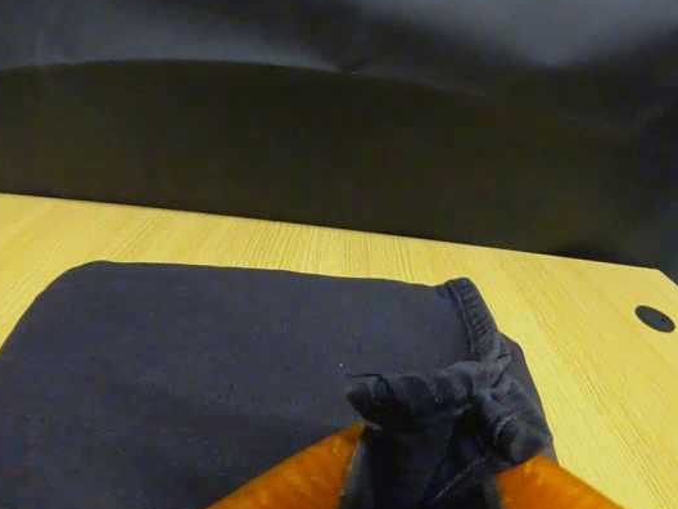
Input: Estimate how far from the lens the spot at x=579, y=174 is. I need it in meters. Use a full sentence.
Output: From where the picture was taken, the spot at x=579, y=174 is about 0.388 meters away.
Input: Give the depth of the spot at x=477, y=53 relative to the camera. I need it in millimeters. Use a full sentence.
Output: The spot at x=477, y=53 lies at roughly 320 millimeters from the camera.
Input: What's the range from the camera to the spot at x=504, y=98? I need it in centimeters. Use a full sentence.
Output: From where the picture was taken, the spot at x=504, y=98 is about 34.3 centimeters away.
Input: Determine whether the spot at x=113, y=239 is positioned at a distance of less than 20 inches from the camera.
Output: Yep.
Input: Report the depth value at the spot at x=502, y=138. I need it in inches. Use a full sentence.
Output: From the viewpoint of this photo, the spot at x=502, y=138 is 14.5 inches away.
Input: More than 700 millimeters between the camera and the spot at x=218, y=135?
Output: Nope.
